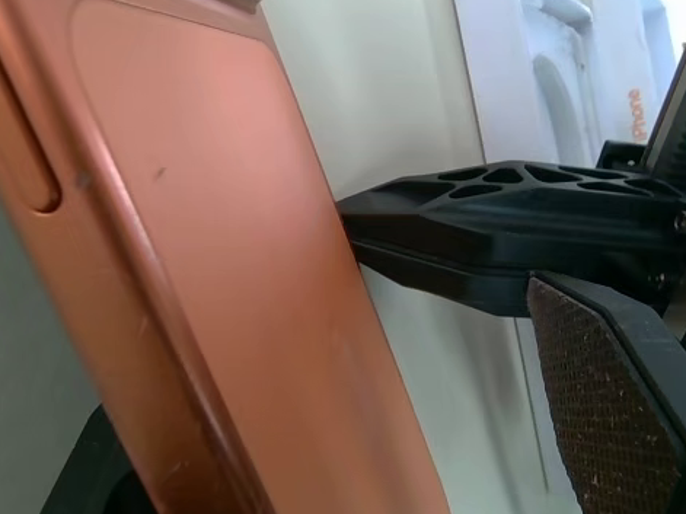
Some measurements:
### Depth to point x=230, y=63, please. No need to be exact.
89 millimetres.

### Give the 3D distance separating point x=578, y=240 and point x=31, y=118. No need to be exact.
103 millimetres.

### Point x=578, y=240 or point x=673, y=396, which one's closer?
Point x=673, y=396.

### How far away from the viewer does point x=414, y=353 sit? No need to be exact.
149 millimetres.

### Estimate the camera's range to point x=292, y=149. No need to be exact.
105 millimetres.

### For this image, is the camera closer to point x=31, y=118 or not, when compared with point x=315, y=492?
Yes.

